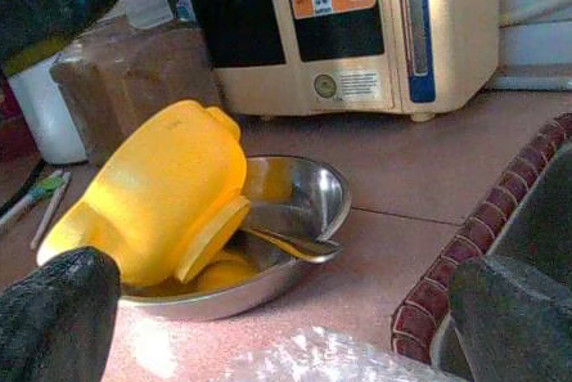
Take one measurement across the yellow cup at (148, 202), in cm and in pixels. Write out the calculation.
Actual span ≈ 7.0 cm
Endpoints: (104, 166), (214, 256)
Span in pixels = √((214 − 104)² + (256 − 166)²) = 142 px
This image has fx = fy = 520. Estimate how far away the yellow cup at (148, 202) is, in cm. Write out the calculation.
Distance = focal length × actual span ÷ span in pixels = 520 × 7.0 ÷ 142 = 25.6 cm
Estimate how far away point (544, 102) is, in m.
0.38
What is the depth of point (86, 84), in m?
0.42
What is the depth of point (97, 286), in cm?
8.9
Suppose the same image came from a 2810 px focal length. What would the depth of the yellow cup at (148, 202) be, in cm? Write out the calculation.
Distance = focal length × actual span ÷ span in pixels = 2810 × 7.0 ÷ 142 = 138.5 cm
